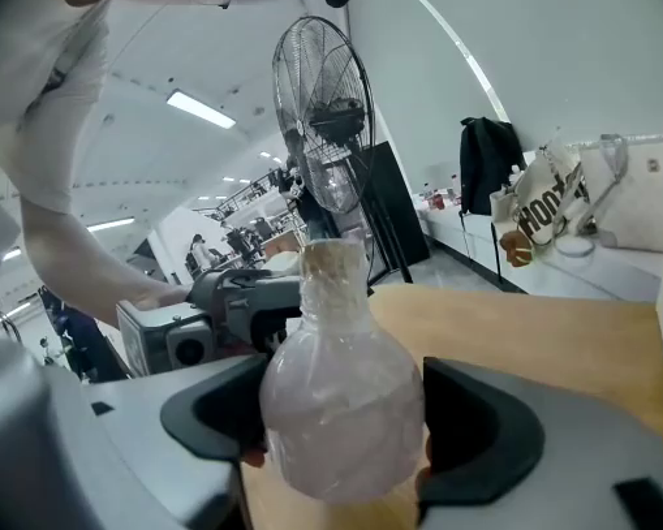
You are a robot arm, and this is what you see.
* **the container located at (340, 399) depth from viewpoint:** 0.05 m
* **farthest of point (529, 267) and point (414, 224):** Point (414, 224)
